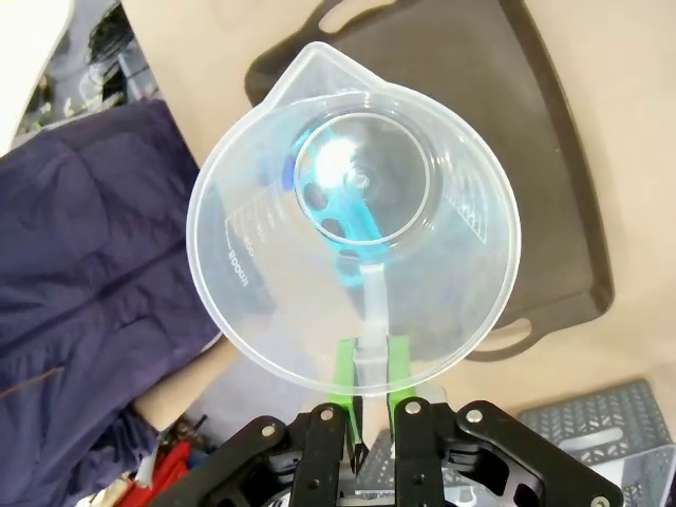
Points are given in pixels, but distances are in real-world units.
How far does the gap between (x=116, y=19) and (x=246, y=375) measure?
1.971 metres

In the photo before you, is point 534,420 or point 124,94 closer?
point 534,420

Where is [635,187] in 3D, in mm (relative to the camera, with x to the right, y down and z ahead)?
(302, -74, 306)

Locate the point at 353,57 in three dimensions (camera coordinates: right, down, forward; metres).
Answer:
(0.013, -0.203, 0.350)

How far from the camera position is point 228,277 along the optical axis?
11.9 cm

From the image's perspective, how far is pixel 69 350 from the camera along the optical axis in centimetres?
36.7

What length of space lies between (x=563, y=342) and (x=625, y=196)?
0.624 ft

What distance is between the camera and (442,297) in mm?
141

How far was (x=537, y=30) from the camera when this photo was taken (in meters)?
0.257

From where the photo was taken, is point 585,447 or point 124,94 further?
point 124,94

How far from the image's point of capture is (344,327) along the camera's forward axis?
14.8 centimetres

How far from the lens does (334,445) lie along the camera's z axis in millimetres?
94

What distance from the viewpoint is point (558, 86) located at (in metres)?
0.272

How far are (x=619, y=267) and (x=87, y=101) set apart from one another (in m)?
2.043

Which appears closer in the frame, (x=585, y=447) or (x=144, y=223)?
(x=585, y=447)

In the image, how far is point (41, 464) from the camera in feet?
1.007

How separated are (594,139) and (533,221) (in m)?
0.107

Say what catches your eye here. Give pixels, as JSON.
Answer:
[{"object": "clear measuring beaker", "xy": [354, 217]}]
